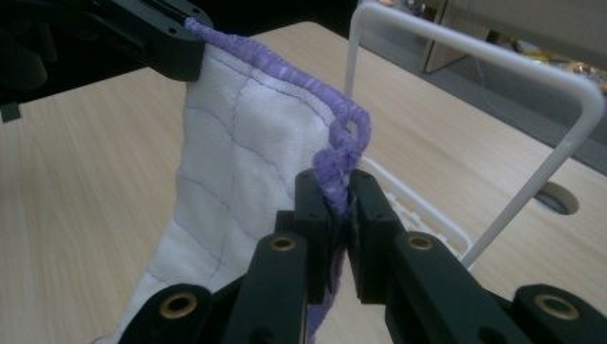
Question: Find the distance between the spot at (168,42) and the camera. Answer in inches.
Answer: 4.7 in

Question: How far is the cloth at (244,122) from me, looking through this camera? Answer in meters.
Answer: 0.121 m

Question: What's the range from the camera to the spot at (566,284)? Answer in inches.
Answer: 11.0 in

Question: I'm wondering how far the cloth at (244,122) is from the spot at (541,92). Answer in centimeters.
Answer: 201.8 cm

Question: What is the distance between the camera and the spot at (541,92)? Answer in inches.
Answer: 63.9 in

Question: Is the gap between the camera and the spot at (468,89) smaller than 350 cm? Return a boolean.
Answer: True

